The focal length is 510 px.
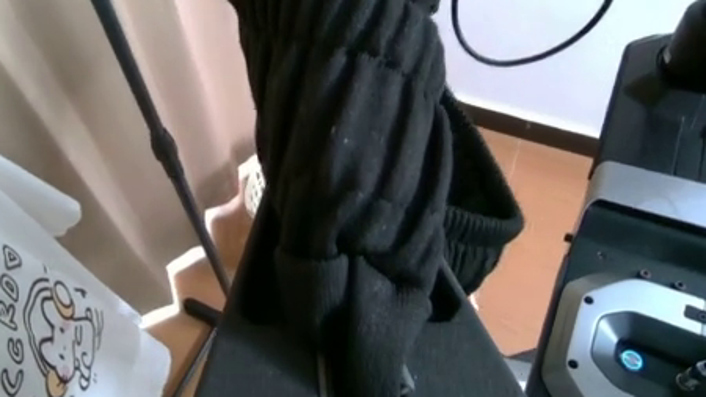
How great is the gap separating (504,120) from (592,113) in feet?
0.856

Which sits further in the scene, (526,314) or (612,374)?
(526,314)

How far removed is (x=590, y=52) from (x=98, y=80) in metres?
1.301

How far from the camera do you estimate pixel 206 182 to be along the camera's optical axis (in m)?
1.381

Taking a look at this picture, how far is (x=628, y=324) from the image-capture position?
0.463 m

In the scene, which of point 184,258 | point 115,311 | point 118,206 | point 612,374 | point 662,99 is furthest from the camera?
point 184,258

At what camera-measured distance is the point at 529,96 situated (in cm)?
169.5

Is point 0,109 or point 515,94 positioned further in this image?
point 515,94

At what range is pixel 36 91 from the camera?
721 millimetres

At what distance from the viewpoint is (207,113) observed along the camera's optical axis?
4.151 ft

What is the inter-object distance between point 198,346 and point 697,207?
117.1 cm

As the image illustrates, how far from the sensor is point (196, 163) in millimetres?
1297

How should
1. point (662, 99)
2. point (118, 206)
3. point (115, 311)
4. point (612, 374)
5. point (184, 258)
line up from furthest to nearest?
1. point (184, 258)
2. point (118, 206)
3. point (115, 311)
4. point (662, 99)
5. point (612, 374)

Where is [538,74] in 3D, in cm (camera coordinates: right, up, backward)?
(55.6, 37.6, -161.5)

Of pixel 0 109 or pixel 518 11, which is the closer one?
pixel 0 109

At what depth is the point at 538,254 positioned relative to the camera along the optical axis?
1581 millimetres

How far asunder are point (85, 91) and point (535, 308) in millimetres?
1259

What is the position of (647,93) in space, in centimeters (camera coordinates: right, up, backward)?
(31.8, 11.5, -59.4)

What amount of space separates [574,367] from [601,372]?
2.0 centimetres

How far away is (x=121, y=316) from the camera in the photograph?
0.833 m

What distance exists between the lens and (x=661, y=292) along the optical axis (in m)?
0.474

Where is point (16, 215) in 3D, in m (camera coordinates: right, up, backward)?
(-0.432, -0.022, -0.608)

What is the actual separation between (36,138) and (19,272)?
0.962 feet
